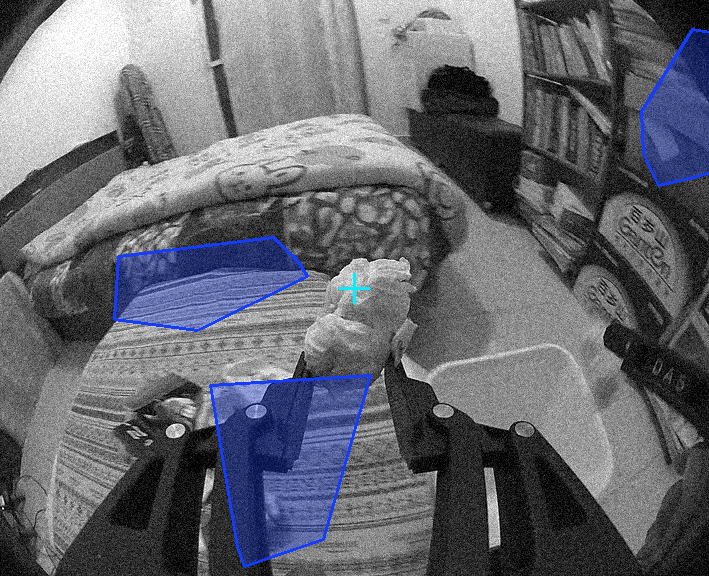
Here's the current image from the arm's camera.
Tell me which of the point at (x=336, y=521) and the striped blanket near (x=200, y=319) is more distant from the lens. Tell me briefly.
The striped blanket near (x=200, y=319) is farther.
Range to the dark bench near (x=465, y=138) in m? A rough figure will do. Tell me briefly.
1.03 m.
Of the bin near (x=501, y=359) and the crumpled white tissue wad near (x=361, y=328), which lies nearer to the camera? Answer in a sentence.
It looks like the crumpled white tissue wad is nearer.
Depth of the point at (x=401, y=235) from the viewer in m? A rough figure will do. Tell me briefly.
That's 0.46 m.
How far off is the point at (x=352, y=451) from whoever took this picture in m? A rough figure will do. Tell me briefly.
Estimated at 0.24 m.
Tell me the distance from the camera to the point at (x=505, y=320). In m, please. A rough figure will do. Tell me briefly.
The camera is 0.66 m from the point at (x=505, y=320).
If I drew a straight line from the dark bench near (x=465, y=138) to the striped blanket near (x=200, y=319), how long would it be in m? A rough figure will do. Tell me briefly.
~1.26 m
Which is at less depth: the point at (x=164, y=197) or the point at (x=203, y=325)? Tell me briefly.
The point at (x=203, y=325).
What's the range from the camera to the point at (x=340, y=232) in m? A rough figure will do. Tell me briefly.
Depth: 0.48 m.
